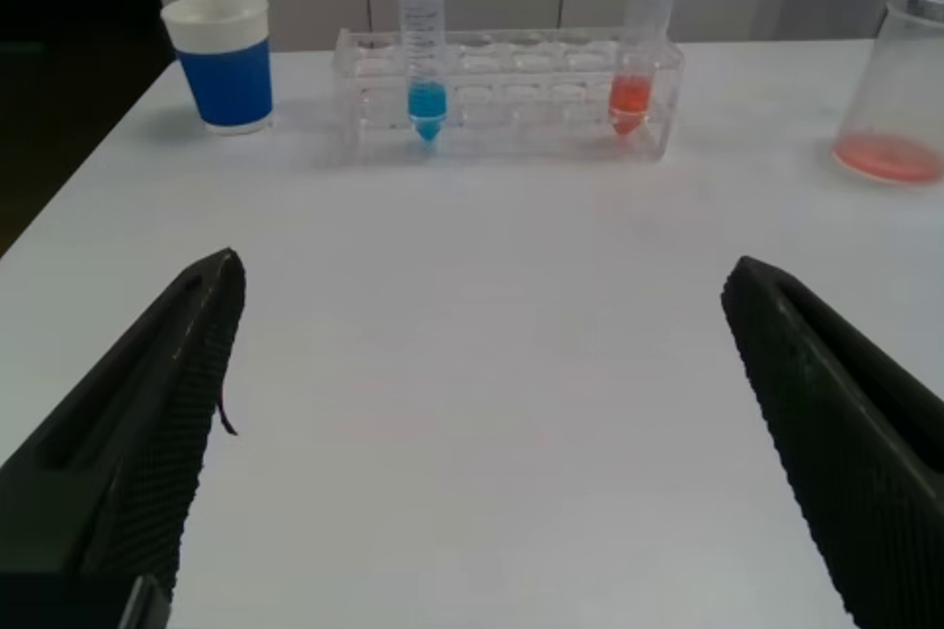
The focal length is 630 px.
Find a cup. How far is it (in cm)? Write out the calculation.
Location: (233, 75)
Edge pixels: (183, 65), (269, 61)
Apparent span = √((269 - 183)² + (65 - 61)²) = 86 px
True span ≈ 6.4 cm
Depth = focal length · true span / apparent span = 630 · 6.4 / 86 = 46.9 cm
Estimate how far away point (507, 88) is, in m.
0.44
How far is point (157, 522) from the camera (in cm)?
8.3
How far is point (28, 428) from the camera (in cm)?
28.8
